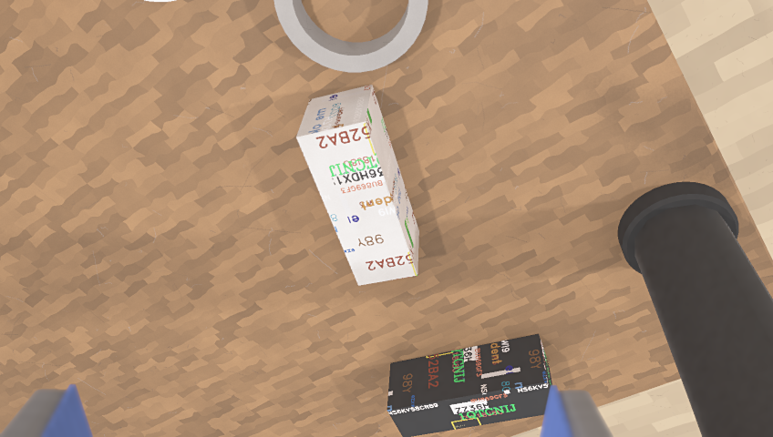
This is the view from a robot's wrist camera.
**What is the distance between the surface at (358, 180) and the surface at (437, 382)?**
About 0.257m

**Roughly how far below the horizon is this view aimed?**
About 53°

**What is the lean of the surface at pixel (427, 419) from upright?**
About 90°

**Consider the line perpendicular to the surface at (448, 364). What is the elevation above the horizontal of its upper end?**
About 0°

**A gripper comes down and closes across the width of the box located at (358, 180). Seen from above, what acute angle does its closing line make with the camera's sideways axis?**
About 21°

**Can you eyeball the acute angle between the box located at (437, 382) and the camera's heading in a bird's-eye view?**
About 65°

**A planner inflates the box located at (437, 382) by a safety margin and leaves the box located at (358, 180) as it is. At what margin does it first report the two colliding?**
About 0.156m

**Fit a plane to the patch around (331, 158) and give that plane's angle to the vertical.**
About 90°

